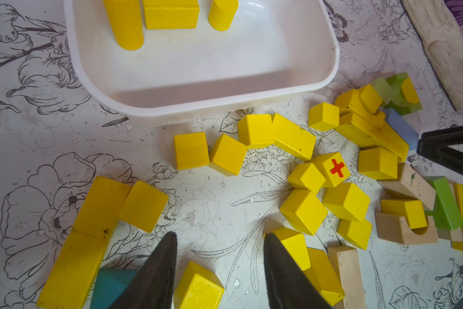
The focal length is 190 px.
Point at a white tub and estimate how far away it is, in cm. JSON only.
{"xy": [194, 107], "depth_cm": 14.5}
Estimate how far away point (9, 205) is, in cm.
15.5
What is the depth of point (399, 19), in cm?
37.0
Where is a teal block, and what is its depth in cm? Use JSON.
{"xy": [109, 284], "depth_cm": 15.0}
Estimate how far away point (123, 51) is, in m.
0.205
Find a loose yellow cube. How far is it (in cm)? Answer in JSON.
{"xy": [197, 288], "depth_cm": 15.3}
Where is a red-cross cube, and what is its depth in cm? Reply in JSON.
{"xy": [333, 168], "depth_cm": 21.4}
